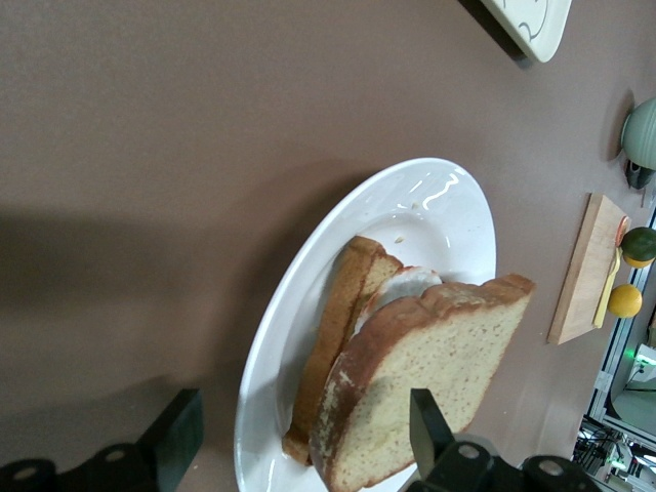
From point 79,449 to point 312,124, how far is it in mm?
158

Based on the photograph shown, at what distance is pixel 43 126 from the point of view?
4.42 inches

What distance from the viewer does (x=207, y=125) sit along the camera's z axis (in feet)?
0.481

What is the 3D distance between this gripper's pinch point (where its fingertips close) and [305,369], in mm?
26

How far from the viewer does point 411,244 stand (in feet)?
0.827

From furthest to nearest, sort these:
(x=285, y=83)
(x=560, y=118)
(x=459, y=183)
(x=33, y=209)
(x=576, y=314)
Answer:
(x=576, y=314) > (x=560, y=118) > (x=459, y=183) > (x=285, y=83) > (x=33, y=209)

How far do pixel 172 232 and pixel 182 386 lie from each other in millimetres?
67

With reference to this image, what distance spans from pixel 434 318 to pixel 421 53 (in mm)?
152

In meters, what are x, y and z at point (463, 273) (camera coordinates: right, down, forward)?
(0.094, 0.016, 0.282)

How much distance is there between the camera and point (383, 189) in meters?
0.185

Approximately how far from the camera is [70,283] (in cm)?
12.7

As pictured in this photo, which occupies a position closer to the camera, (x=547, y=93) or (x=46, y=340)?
(x=46, y=340)

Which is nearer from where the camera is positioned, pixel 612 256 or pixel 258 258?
pixel 258 258

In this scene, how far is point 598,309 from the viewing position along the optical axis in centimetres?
77.0

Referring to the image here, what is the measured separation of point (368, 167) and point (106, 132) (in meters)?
0.131

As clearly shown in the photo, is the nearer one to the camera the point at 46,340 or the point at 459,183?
the point at 46,340

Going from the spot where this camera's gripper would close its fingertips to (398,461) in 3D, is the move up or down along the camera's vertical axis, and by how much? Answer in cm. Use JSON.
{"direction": "down", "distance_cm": 4.4}

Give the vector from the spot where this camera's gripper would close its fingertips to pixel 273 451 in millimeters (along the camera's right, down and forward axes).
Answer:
(-16, 29, 14)

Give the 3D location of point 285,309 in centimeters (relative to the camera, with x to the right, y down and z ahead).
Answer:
(-1.8, 2.3, 15.4)

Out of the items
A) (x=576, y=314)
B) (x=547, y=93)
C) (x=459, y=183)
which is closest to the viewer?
(x=459, y=183)

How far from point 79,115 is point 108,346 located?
78 millimetres

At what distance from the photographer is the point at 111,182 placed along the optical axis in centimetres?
12.8

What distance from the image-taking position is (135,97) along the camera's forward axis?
12.7cm

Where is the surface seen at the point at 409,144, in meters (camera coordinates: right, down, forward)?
(0.047, -0.064, 0.238)

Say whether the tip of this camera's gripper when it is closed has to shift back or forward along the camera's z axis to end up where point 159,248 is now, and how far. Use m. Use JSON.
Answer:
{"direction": "back", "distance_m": 0.019}

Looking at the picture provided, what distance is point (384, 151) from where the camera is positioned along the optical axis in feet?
0.732

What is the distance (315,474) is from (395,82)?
215 millimetres
